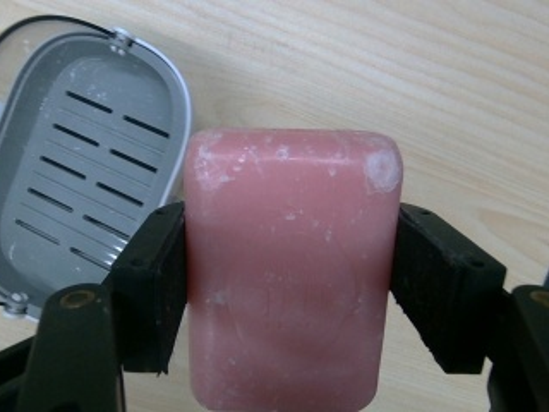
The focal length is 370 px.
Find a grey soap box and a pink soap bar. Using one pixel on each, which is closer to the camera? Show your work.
Grey soap box: at (59, 155), depth ≈ 17.4 cm
Pink soap bar: at (292, 191), depth ≈ 8.0 cm
Comparison: 8.0 < 17.4
Closer: pink soap bar
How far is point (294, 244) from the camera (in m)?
0.081
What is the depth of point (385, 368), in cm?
22.7
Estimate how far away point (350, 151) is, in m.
0.080
